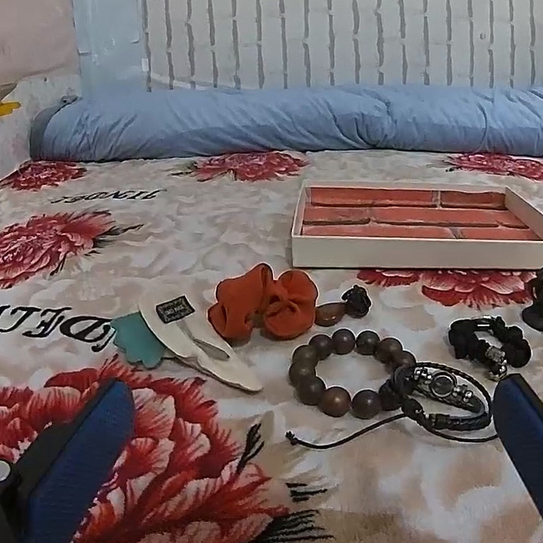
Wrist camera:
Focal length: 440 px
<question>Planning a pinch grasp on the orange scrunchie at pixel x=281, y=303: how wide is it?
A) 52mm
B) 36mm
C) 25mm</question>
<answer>A</answer>
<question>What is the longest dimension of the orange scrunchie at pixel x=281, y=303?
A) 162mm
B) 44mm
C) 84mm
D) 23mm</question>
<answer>C</answer>
